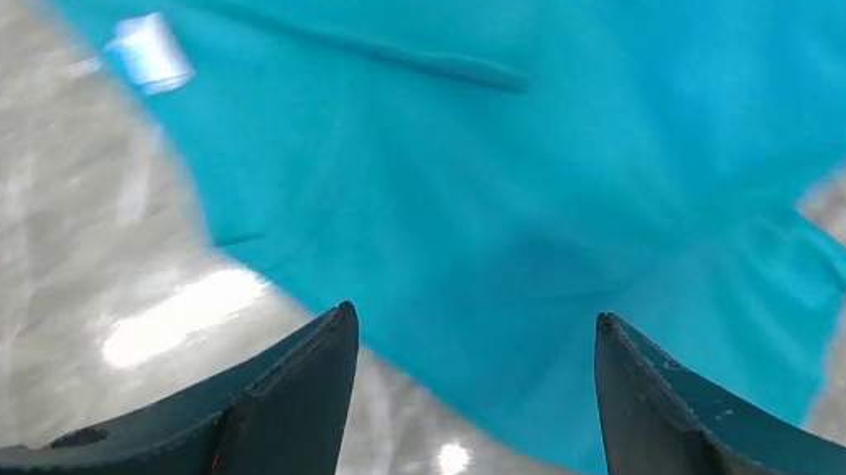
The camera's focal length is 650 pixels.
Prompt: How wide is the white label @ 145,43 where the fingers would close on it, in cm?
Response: 2.4 centimeters

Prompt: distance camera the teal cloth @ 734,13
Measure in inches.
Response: 12.1 inches

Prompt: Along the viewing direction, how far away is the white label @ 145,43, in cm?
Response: 26.3 centimeters

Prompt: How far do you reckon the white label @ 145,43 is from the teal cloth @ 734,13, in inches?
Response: 10.4 inches

